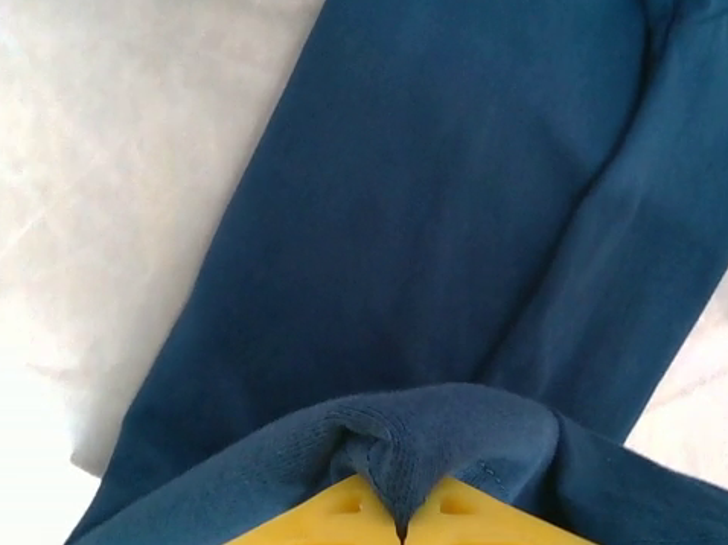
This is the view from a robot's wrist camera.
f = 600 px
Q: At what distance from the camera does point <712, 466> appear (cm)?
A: approx. 29.9 cm
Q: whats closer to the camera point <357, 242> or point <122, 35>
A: point <122, 35>
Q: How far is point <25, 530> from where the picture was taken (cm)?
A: approx. 17.2 cm
